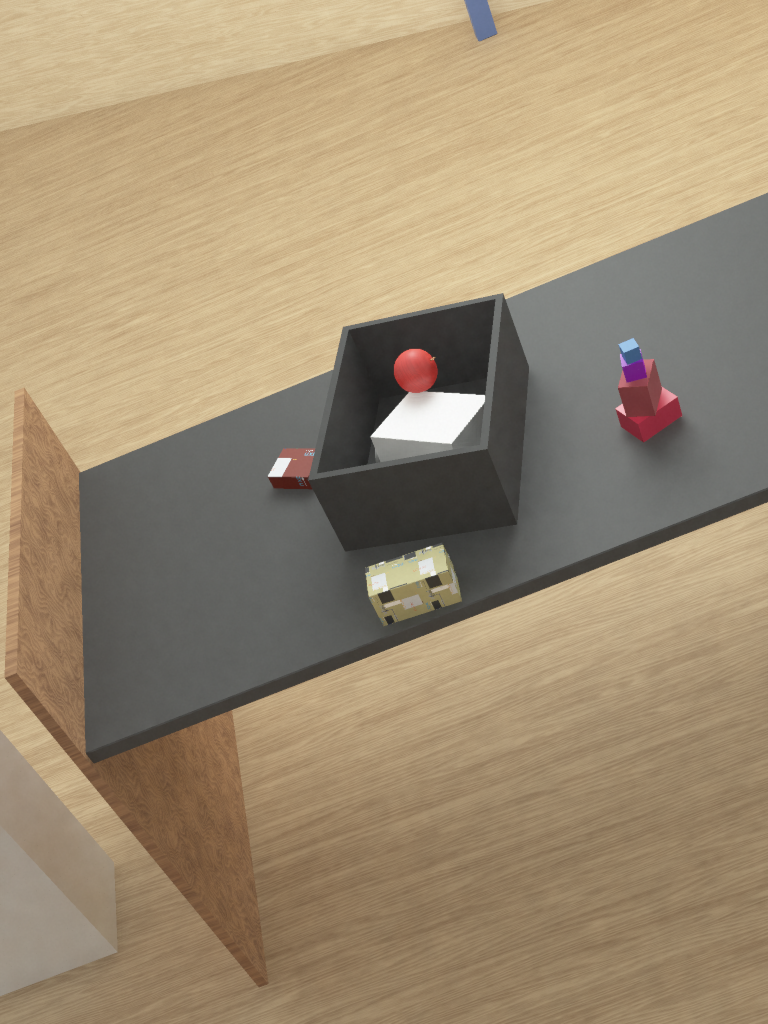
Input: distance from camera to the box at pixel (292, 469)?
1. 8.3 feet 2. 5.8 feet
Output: 1
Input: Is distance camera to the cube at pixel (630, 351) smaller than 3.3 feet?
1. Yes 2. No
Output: 2
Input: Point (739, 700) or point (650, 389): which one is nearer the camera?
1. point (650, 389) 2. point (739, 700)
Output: 1
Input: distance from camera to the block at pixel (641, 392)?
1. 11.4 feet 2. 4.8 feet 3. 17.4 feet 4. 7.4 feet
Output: 4
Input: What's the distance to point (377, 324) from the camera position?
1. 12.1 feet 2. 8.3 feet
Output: 2
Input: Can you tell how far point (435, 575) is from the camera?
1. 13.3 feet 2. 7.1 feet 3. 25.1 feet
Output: 2
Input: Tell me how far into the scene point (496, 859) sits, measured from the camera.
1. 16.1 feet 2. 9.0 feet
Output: 2
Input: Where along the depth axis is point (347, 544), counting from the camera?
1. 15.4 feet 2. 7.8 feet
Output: 2
